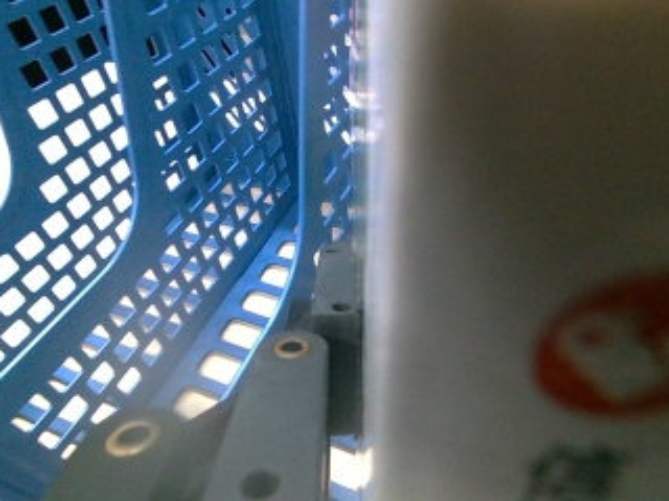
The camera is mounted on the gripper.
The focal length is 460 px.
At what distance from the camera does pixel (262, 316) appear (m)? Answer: About 0.280 metres
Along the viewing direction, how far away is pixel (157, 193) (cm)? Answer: About 21.6 centimetres
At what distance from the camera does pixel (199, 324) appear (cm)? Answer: About 27.2 centimetres
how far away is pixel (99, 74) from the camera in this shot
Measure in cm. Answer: About 26.7 centimetres
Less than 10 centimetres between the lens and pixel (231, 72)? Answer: No
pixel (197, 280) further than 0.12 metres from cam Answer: Yes
